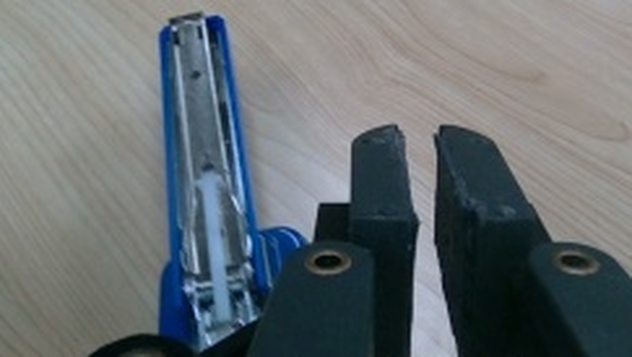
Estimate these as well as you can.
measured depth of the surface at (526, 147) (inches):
8
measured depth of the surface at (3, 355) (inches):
8
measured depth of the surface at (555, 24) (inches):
10
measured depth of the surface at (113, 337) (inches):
8
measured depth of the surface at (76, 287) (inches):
8
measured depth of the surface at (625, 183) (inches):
8
